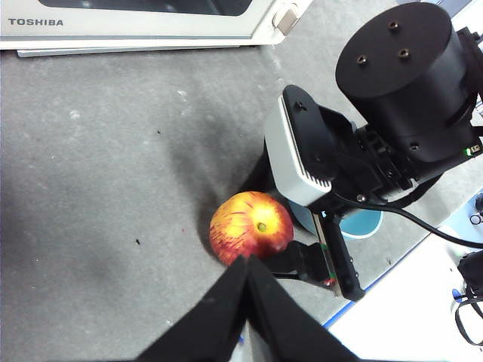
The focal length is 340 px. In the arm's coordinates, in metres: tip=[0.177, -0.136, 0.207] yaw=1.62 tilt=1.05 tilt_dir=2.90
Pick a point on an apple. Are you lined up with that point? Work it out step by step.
Apple: pixel (250, 224)
Spot straight below the gripper: (138, 352)
Offset right in the image: about 0.062 m
Offset up in the image: about 0.090 m
Image right, in the arm's axes = (cos(yaw), sin(yaw)) = (cos(1.62), sin(1.62)) = (-0.049, 0.999)
Image up, in the arm's axes = (-sin(yaw), cos(yaw)) = (-0.999, -0.049)
Move = offset right * image right + offset up * image up = 0.062 * (-0.049, 0.999) + 0.090 * (-0.999, -0.049) = (-0.093, 0.058) m
Goal = tip + move = (0.177, -0.136) + (-0.093, 0.058) = (0.084, -0.078) m
Distance to move = sqrt((-0.093)^2 + 0.058^2) = 0.110 m
Lined up (within 0.02 m)? 0.110 >= 0.02, so no
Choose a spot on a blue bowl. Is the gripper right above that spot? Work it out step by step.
Blue bowl: pixel (361, 225)
Spot straight below the gripper: (138, 352)
Offset right in the image: about 0.215 m
Offset up in the image: about 0.138 m
Image right, in the arm's axes = (cos(yaw), sin(yaw)) = (cos(1.62), sin(1.62)) = (-0.049, 0.999)
Image up, in the arm's axes = (-sin(yaw), cos(yaw)) = (-0.999, -0.049)
Move = offset right * image right + offset up * image up = 0.215 * (-0.049, 0.999) + 0.138 * (-0.999, -0.049) = (-0.148, 0.208) m
Goal = tip + move = (0.177, -0.136) + (-0.148, 0.208) = (0.029, 0.072) m
Distance to move = sqrt((-0.148)^2 + 0.208^2) = 0.255 m
Lined up (within 0.02 m)? 0.255 >= 0.02, so no
